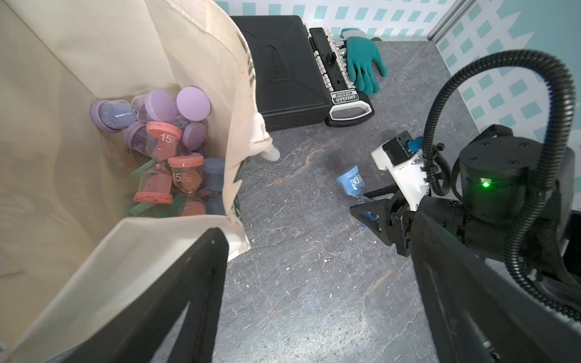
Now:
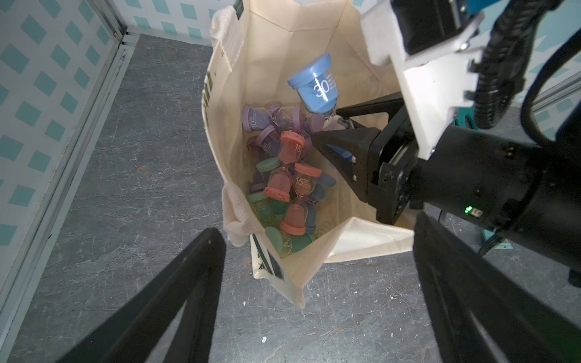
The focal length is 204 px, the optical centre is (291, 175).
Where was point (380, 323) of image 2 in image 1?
[318, 289]
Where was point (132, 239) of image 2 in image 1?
out of view
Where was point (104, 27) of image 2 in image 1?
out of view
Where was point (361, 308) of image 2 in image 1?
[297, 281]
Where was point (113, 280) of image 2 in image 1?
out of view
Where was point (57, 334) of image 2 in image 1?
out of view
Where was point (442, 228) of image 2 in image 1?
on the gripper
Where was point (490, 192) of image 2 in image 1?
moved
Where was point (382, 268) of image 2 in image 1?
[315, 234]
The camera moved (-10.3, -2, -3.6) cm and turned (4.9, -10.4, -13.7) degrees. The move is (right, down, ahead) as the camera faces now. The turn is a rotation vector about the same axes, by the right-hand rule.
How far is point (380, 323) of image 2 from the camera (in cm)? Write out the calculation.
Same point in image 1: (318, 289)
Lens distortion: small, but non-square pixels can throw off triangulation
Depth by eye: about 37.5 cm
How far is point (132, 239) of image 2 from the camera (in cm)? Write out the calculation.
Same point in image 1: out of view, so can't triangulate
Depth by eye: about 33.4 cm
